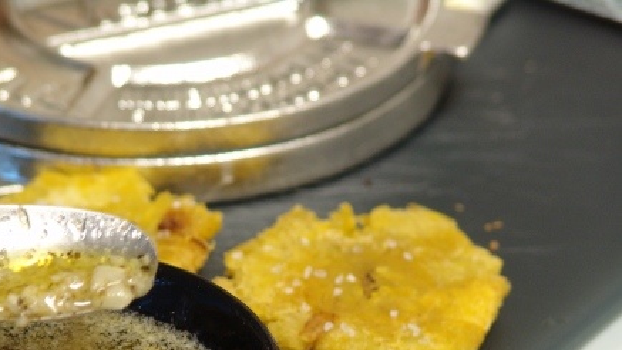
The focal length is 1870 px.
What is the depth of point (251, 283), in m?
0.53
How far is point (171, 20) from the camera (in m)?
0.63
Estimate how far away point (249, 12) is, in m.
0.64
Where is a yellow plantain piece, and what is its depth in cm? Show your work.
Pixel: (369, 289)
Endpoints: (218, 278), (500, 306)
Span in the image = sqrt((500 - 218)**2 + (306 - 278)**2) = 283 px
Real span ~ 8.0 cm
Depth = focal length * real span / span in the image = 1870 * 8.0 / 283 = 52.9 cm
